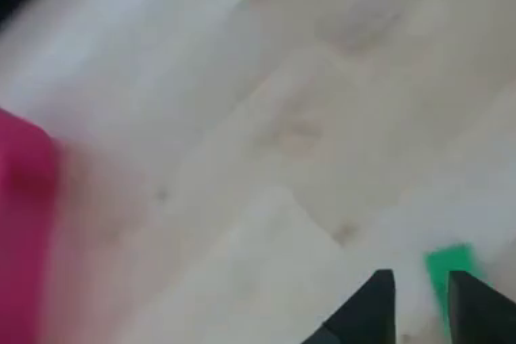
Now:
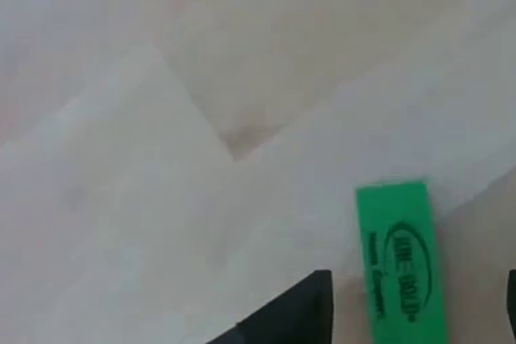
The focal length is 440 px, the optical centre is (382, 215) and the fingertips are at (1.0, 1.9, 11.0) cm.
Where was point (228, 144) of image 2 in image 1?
[334, 238]
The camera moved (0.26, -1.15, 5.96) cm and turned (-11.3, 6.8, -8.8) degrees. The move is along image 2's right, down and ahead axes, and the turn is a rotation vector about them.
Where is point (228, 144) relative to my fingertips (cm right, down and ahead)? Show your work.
Same point in image 1: (334, 238)
Lens distortion: small
Corrected for the turn = (334, 238) rotated by (11.3, -6.8, 8.8) degrees = (283, 139)
Disparity in x = 283 - 228 = 55 px
Pixels from centre = 283 - 382 = -99 px
Depth = (focal length * move right - pixels from centre * move ahead) / disparity = (440 * 0.26 - (-99) * 5.96) / 55 = (114.4 - (-590.04)) / 55 = 704.44 / 55 = 12.8 cm
Right of the camera = (x - centre x) * depth / focal length = (228 - 382) * 12.8 / 440 = -4.5 cm
Down from the camera = (y - centre y) * depth / focal length = (144 - 215) * 12.8 / 440 = -2.1 cm
From the fingertips = (right, down, depth) - fingertips = (-4.5, -2.1, 12.8) - (1.0, 1.9, 11.0) = (-5.5, -4.0, 1.8) cm
Is that point where the fingertips would close? no
